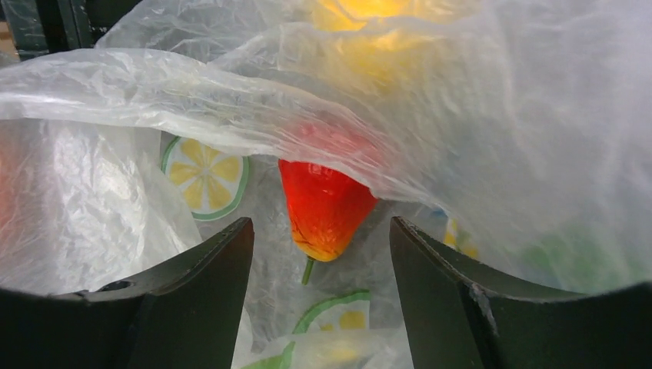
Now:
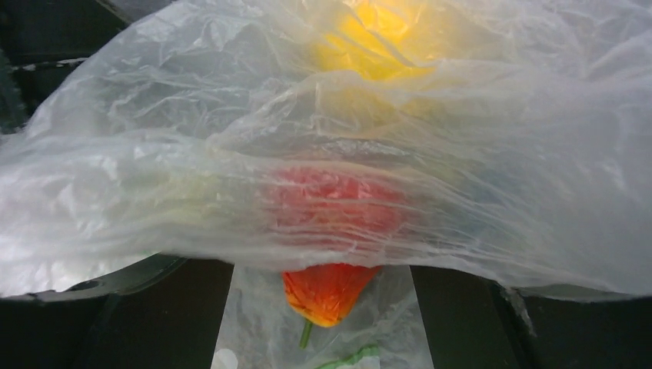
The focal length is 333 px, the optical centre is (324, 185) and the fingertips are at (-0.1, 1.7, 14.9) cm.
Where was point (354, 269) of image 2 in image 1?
[347, 205]
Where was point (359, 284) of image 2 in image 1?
[354, 222]
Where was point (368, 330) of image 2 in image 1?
[362, 270]
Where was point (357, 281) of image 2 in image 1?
[352, 219]
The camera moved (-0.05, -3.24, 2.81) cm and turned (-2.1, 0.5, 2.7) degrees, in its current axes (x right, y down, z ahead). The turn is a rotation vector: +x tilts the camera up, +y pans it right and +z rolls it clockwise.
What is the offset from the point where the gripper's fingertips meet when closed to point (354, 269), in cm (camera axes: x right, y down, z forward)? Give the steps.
Match in image 1: (347, 205)
Lens distortion: small
Corrected for the turn = (347, 205) rotated by (2.1, -0.5, -2.7) degrees = (345, 192)
Disparity in y = 192 − 269 = -77 px
Pixels from centre = 192 − 185 = 7 px
Depth = (focal length × move down − pixels from centre × move ahead) ÷ disparity = (333 × (-3.24) − 7 × 2.81) ÷ (-77) = (-1078.92 − 19.67) ÷ (-77) = -1098.59 ÷ (-77) = 14.3 cm
Right of the camera = (x − centre x) × depth ÷ focal length = (354 − 324) × 14.3 ÷ 333 = 1.3 cm
Down from the camera = (y − centre y) × depth ÷ focal length = (269 − 185) × 14.3 ÷ 333 = 3.6 cm
From the fingertips = (right, down, depth) − fingertips = (1.3, 3.6, 14.3) − (-0.1, 1.7, 14.9) = (1.4, 1.9, -0.6) cm
Between the fingers? yes
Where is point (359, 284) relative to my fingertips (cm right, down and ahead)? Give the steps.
Match in image 1: (354, 222)
Lens distortion: small
Corrected for the turn = (354, 222) rotated by (2.1, -0.5, -2.7) degrees = (352, 208)
Disparity in y = 208 − 284 = -76 px
Pixels from centre = 208 − 185 = 23 px
Depth = (focal length × move down − pixels from centre × move ahead) ÷ disparity = (333 × (-3.24) − 23 × 2.81) ÷ (-76) = (-1078.92 − 64.63) ÷ (-76) = -1143.55 ÷ (-76) = 15.0 cm
Right of the camera = (x − centre x) × depth ÷ focal length = (359 − 324) × 15.0 ÷ 333 = 1.6 cm
Down from the camera = (y − centre y) × depth ÷ focal length = (284 − 185) × 15.0 ÷ 333 = 4.5 cm
From the fingertips = (right, down, depth) − fingertips = (1.6, 4.5, 15.0) − (-0.1, 1.7, 14.9) = (1.7, 2.8, 0.1) cm
Between the fingers? maybe
